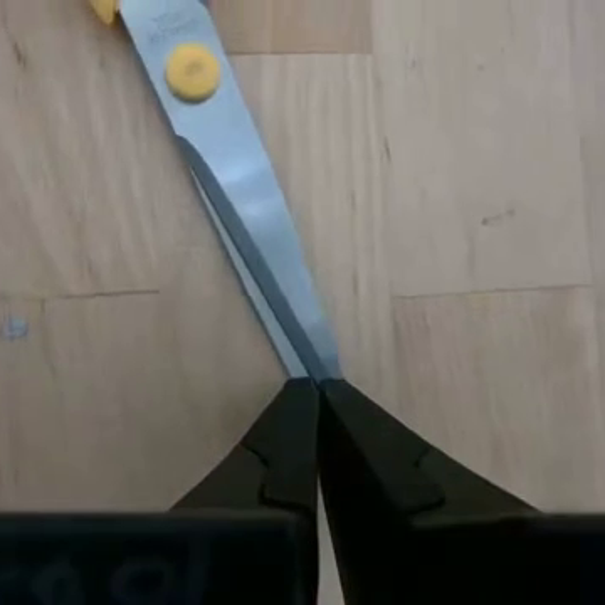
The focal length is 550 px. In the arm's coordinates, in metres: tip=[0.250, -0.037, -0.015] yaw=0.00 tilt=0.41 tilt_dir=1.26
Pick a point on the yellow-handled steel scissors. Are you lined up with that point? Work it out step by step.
Yellow-handled steel scissors: pixel (232, 185)
Spot straight below the gripper: (314, 399)
Error right in the picture ≈ -0.017 m
Error up in the picture ≈ 0.039 m
Picture right, in the arm's axes = (cos(yaw), sin(yaw)) = (cos(0.00), sin(0.00)) = (1.000, 0.000)
Picture up, in the arm's axes = (-sin(yaw), cos(yaw)) = (0.000, 1.000)
Move = error right × picture right + error up × picture up = -0.017 × (1.000, 0.000) + 0.039 × (0.000, 1.000) = (-0.017, 0.039) m
Goal = tip + move = (0.250, -0.037) + (-0.017, 0.039) = (0.233, 0.002) m
Length of the move = √((-0.017)² + 0.039²) = 0.043 m
Lined up (within 0.02 m)? 0.043 ≥ 0.02, so no
